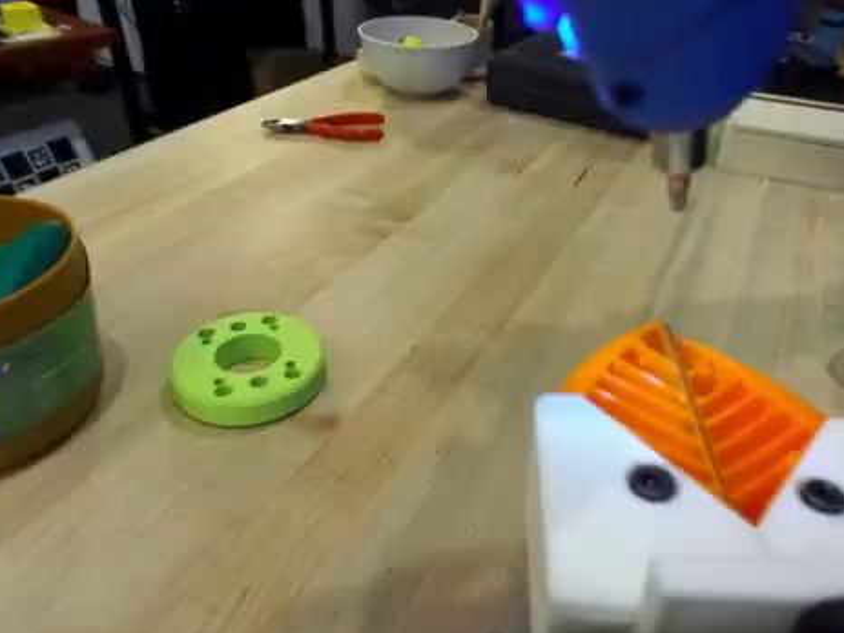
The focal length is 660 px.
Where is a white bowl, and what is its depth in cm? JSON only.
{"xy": [425, 68], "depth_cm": 80.5}
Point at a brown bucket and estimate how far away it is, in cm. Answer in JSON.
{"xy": [11, 354], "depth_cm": 30.8}
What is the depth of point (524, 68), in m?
0.802
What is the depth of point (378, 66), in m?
0.821
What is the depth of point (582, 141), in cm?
77.2
